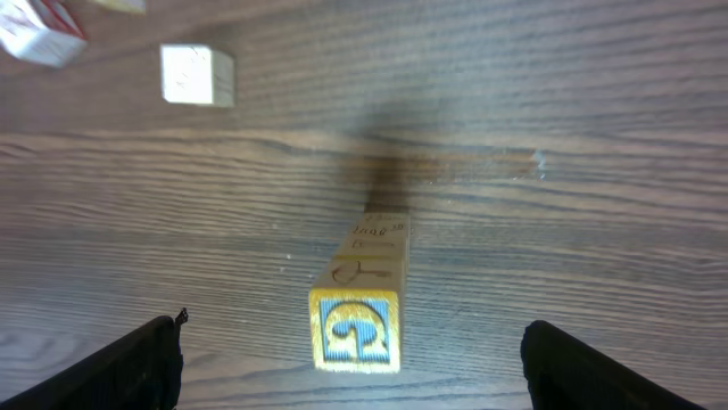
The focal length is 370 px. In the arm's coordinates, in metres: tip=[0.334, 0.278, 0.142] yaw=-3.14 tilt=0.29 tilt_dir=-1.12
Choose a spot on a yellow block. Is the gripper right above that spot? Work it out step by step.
Yellow block: at (357, 290)
Spot straight below the gripper: (369, 301)
Offset right in the picture ~ -0.004 m
Offset up in the picture ~ 0.002 m
Picture right, in the arm's axes = (cos(yaw), sin(yaw)) = (cos(-3.14), sin(-3.14)) = (-1.000, -0.002)
Picture up, in the arm's axes = (-sin(yaw), cos(yaw)) = (0.002, -1.000)
Move = offset right * picture right + offset up * picture up = -0.004 * (-1.000, -0.002) + 0.002 * (0.002, -1.000) = (0.004, -0.002) m
Goal = tip + move = (0.334, 0.278) + (0.004, -0.002) = (0.338, 0.276) m
Distance to move = sqrt(0.004**2 + (-0.002)**2) = 0.004 m
Lined up (within 0.02 m)? 0.004 < 0.02, so yes
